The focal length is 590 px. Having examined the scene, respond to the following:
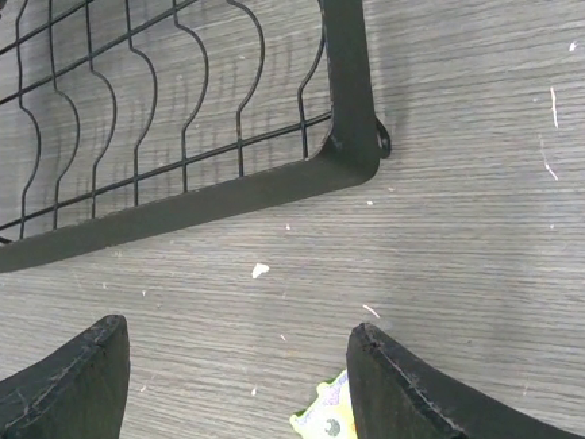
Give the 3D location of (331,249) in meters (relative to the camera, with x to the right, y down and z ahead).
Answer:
(0.019, 0.015, 0.287)

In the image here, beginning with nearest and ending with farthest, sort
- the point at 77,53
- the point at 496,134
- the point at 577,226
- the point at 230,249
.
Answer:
1. the point at 577,226
2. the point at 496,134
3. the point at 230,249
4. the point at 77,53

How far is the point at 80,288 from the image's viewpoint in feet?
1.22

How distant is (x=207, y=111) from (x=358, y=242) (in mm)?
122

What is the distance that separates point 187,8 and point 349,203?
164 millimetres

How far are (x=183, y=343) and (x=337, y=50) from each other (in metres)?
0.18

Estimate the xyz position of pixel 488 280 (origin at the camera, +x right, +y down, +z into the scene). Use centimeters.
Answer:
(8.1, 2.6, 24.9)

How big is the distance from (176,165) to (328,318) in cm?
12.9

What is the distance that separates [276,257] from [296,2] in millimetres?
135

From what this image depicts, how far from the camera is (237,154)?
32.2cm

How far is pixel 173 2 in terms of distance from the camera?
356 millimetres

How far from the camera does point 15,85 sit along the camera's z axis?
43.5 cm

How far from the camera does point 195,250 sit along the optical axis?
0.33 meters

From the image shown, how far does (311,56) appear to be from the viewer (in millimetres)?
307

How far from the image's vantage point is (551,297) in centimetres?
23.6

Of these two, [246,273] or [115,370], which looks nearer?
[115,370]

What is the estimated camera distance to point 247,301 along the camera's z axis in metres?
0.31

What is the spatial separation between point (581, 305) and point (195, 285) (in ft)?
0.63

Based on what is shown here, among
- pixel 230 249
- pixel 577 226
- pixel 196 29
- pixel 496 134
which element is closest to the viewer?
pixel 577 226

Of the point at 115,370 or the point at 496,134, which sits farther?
the point at 496,134

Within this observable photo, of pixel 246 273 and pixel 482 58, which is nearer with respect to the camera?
pixel 482 58

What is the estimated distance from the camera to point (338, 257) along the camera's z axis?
284mm

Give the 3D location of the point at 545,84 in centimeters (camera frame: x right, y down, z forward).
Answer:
(10.2, -5.5, 25.0)
